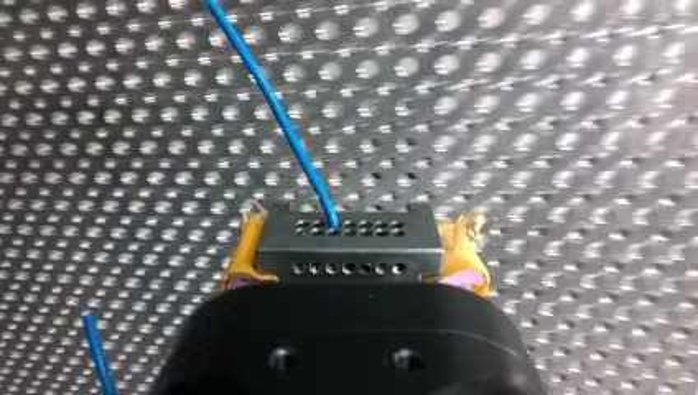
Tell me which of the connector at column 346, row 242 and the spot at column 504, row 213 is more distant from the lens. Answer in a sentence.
Looking at the connector at column 346, row 242 and the spot at column 504, row 213, the one further back is the spot at column 504, row 213.
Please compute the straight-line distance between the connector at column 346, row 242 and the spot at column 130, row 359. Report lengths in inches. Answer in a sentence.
The distance separating the connector at column 346, row 242 and the spot at column 130, row 359 is roughly 13.5 inches.
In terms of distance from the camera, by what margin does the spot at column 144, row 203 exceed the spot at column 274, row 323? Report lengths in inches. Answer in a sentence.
Measured from the camera, the spot at column 144, row 203 sits behind the spot at column 274, row 323 by 9.7 inches.
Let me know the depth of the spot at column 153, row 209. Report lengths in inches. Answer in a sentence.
The distance from the camera to the spot at column 153, row 209 is 12.8 inches.
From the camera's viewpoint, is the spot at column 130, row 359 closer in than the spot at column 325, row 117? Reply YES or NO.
NO
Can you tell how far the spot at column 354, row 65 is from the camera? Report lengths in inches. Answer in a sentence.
In this image, the depth of the spot at column 354, row 65 is roughly 10.1 inches.
